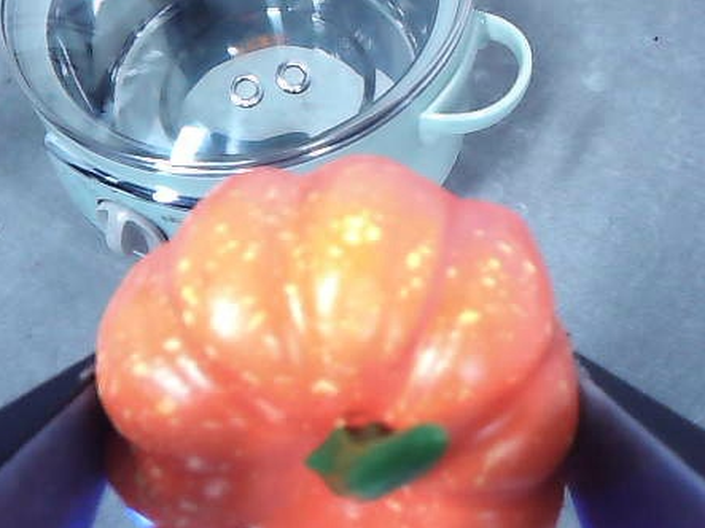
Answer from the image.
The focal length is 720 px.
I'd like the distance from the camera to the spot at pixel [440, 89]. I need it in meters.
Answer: It's roughly 0.340 m from the lens.
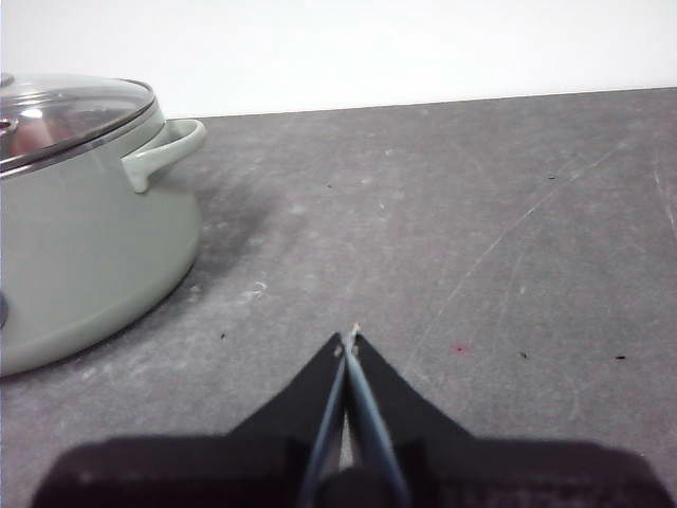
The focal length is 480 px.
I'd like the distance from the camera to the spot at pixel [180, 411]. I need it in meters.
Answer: It's roughly 0.275 m from the lens.
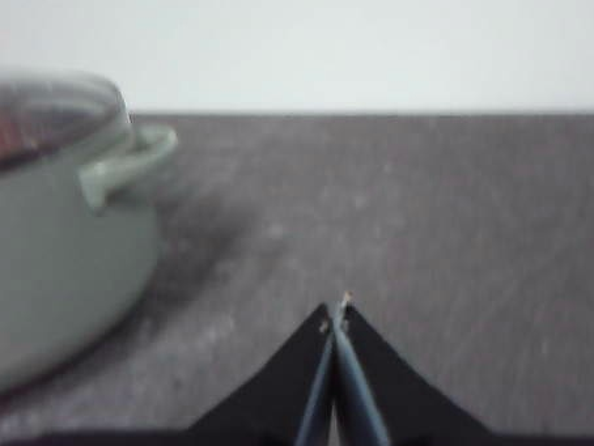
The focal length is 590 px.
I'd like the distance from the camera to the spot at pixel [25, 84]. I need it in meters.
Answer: It's roughly 0.443 m from the lens.
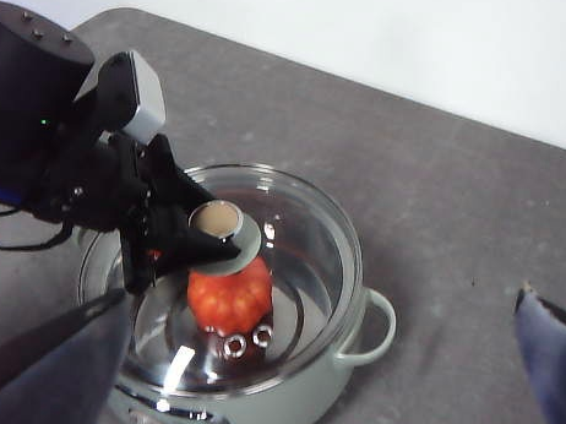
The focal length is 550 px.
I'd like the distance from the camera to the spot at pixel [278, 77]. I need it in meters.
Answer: It's roughly 0.897 m from the lens.
